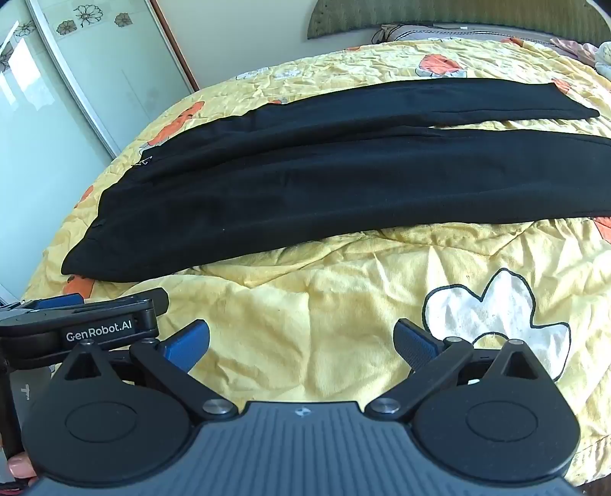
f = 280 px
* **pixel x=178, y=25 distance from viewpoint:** 110.0 centimeters.
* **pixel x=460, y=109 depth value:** 27.5 centimeters.
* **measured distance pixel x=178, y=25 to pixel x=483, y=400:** 185.4 centimeters.
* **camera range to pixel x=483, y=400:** 5.0 centimeters.
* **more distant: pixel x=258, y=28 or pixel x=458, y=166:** Pixel x=258, y=28.
